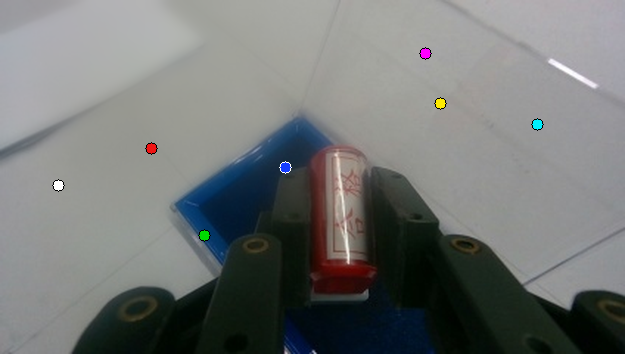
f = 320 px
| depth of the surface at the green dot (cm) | 15 |
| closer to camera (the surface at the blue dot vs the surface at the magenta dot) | surface at the blue dot |
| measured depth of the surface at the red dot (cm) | 19 |
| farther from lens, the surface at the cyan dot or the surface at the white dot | surface at the cyan dot |
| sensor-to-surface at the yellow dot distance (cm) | 21 |
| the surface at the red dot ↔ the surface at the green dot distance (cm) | 7 |
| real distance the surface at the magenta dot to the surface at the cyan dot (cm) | 9 |
